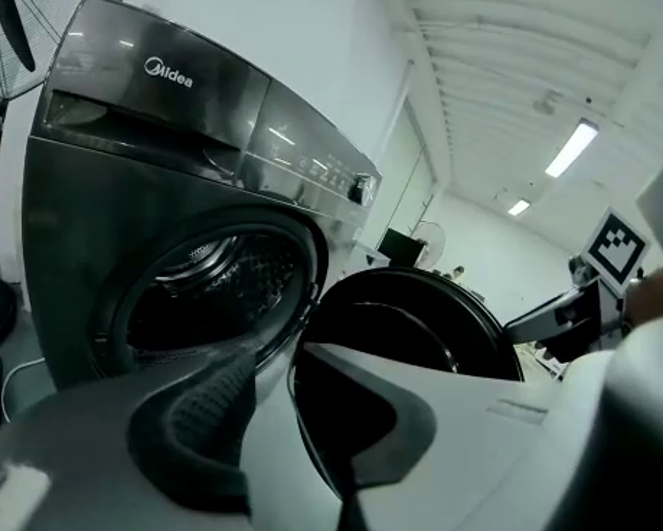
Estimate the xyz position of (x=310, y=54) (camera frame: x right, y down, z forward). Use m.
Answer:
(-0.048, -1.110, 0.845)

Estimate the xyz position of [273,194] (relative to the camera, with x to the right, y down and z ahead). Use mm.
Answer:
(-73, -92, 260)

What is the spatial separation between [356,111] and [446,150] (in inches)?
120.09

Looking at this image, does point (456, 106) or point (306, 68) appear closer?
point (306, 68)

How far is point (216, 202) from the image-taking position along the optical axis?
208 mm

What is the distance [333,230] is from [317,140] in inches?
7.17

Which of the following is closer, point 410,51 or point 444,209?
point 410,51

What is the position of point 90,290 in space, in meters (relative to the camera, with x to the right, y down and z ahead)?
(-0.246, 0.037, 0.142)

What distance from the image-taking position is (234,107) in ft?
0.550

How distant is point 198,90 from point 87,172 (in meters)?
0.126

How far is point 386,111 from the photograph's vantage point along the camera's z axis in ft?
5.605

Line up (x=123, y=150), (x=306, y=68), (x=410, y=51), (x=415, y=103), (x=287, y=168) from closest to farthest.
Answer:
(x=123, y=150)
(x=287, y=168)
(x=306, y=68)
(x=410, y=51)
(x=415, y=103)

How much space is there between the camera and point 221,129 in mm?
170

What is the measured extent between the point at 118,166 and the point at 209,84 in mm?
115

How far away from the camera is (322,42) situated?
84.9 cm

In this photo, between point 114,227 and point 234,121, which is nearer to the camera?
point 114,227

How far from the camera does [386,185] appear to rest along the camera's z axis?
109.23 inches

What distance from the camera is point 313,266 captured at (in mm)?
450

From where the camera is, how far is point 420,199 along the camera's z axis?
174.38 inches

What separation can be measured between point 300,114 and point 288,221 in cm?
15.0

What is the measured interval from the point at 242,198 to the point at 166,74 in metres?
0.152

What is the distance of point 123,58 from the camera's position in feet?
0.240

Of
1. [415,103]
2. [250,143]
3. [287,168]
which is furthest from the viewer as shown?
[415,103]
